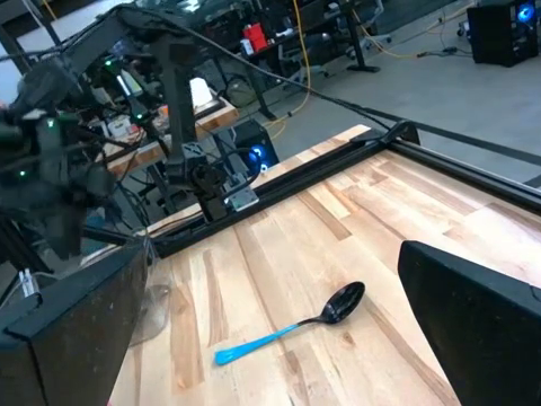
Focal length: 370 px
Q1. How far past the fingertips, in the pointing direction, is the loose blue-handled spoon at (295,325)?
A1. About 275 mm

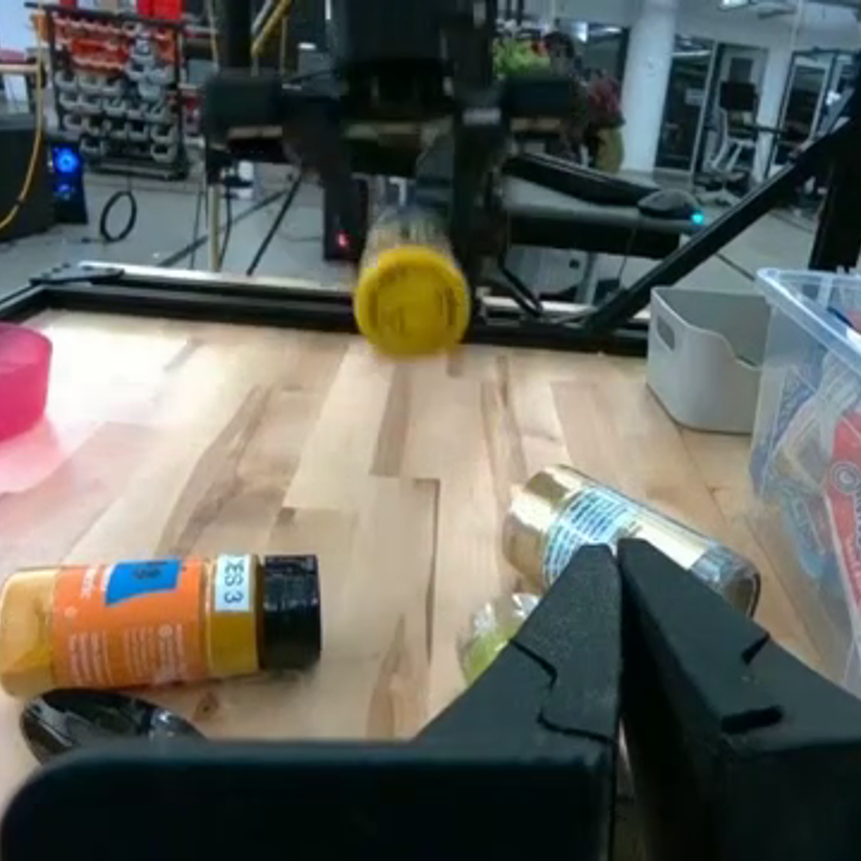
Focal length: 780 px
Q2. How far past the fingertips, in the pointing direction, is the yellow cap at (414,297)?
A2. About 214 mm

